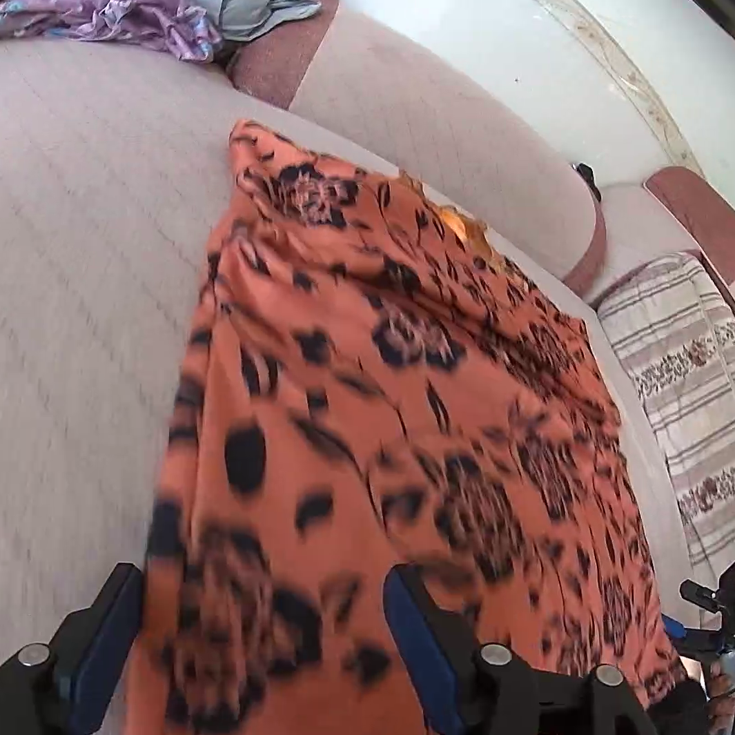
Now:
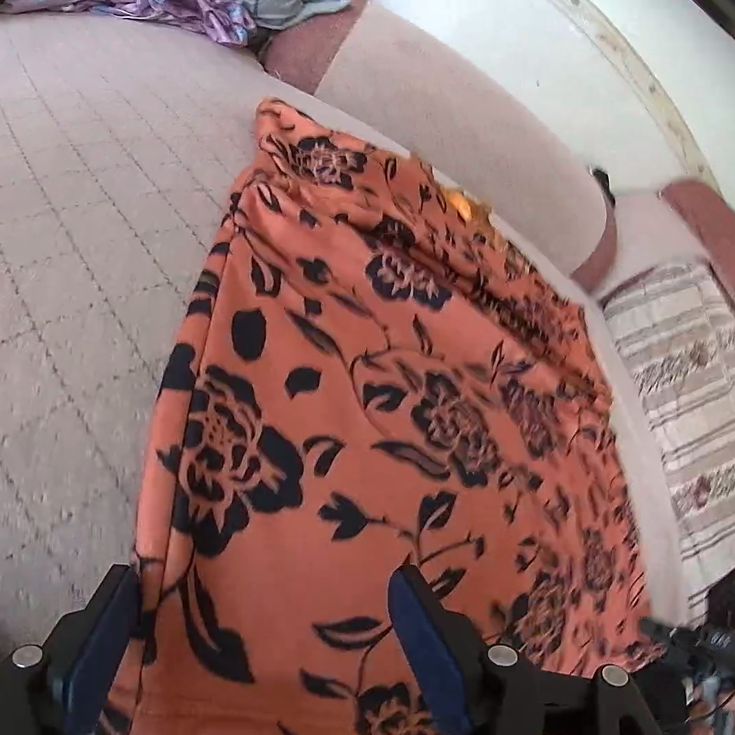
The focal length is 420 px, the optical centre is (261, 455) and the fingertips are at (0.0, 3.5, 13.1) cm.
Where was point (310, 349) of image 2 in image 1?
[318, 463]
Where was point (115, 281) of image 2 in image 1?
[75, 402]
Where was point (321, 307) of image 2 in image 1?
[327, 399]
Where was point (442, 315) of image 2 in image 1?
[455, 375]
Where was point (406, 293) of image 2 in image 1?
[417, 358]
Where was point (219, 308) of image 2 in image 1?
[207, 432]
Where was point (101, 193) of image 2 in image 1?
[54, 267]
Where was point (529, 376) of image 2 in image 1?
[546, 427]
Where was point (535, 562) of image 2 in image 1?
[558, 638]
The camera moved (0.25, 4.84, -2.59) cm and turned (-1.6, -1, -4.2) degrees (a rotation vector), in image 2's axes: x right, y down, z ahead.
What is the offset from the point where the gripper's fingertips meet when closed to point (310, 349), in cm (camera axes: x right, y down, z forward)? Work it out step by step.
Same point in image 1: (318, 463)
Lens distortion: small
With the camera's turn undone = (318, 463) rotated by (1.6, 1, 4.2) degrees = (325, 456)
Disparity in y = 456 - 349 = 107 px
Pixels from centre = 456 - 455 = 1 px
Depth = (focal length * move down - pixels from centre * move ahead) / disparity = (420 * 4.84 - 1 * (-2.59)) / 107 = (2032.8 - (-2.59)) / 107 = 2035.39 / 107 = 19.0 cm
Right of the camera = (x - centre x) * depth / focal length = (310 - 261) * 19.0 / 420 = 2.2 cm
Down from the camera = (y - centre y) * depth / focal length = (349 - 455) * 19.0 / 420 = -4.8 cm
From the fingertips = (right, down, depth) - fingertips = (2.2, -4.8, 19.0) - (0.0, 3.5, 13.1) = (2.2, -8.3, 5.9) cm
If I closed now, would that point be between the fingertips? no
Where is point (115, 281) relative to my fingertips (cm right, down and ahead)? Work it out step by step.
Same point in image 1: (75, 402)
Lens distortion: too large to triangulate
Depth by eye: about 16.4 cm
Right of the camera: about -6.4 cm
Down from the camera: about -7.6 cm
From the fingertips = (right, down, depth) - fingertips = (-6.4, -7.6, 16.4) - (0.0, 3.5, 13.1) = (-6.4, -11.1, 3.3) cm
If I closed now, would that point be between the fingertips? no
